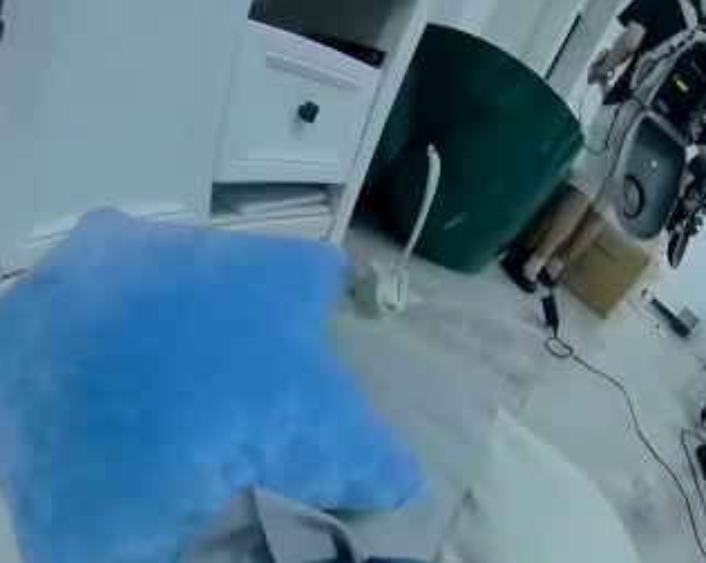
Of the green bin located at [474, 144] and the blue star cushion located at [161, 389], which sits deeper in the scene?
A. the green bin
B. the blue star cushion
A.
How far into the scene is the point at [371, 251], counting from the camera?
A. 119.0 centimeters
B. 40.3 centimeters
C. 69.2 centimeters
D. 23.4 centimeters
A.
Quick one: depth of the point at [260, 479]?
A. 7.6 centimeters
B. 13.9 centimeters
B.
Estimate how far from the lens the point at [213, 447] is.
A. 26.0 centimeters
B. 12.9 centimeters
B.
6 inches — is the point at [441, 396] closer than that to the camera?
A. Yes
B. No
B.
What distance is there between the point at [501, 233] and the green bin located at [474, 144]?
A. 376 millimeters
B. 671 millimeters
A.
